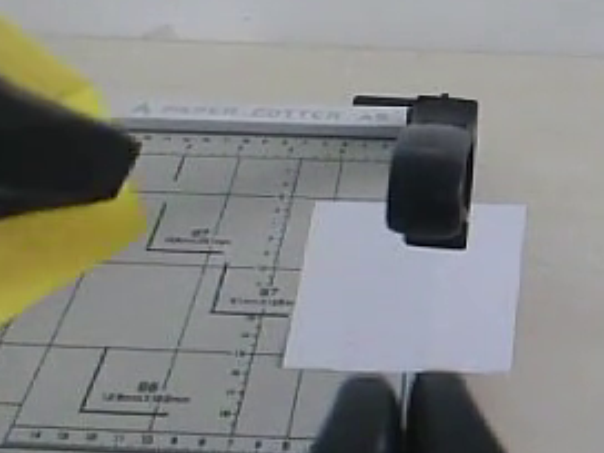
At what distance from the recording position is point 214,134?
55.9 cm

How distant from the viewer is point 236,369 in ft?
1.414

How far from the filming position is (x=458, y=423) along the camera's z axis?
0.104 metres

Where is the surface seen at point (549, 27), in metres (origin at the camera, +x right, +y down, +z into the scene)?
(0.154, -0.124, 0.667)

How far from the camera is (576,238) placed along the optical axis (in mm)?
535

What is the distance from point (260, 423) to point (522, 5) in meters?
0.359

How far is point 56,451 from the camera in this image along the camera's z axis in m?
0.408

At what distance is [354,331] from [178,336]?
7.0 cm

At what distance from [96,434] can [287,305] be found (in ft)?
0.300

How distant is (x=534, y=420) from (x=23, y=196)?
0.233 m

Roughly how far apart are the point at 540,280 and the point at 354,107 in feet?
0.430

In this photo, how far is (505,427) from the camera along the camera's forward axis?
44.7 centimetres

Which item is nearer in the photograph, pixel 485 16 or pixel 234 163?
pixel 234 163

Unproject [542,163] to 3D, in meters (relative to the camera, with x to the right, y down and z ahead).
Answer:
(0.131, -0.034, 0.587)

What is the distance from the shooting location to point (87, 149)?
1.079ft

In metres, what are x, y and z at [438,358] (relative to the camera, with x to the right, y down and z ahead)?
(0.053, 0.052, 0.428)

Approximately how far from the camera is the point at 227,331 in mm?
448

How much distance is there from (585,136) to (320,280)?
0.714 feet

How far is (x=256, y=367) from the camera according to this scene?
16.97 inches
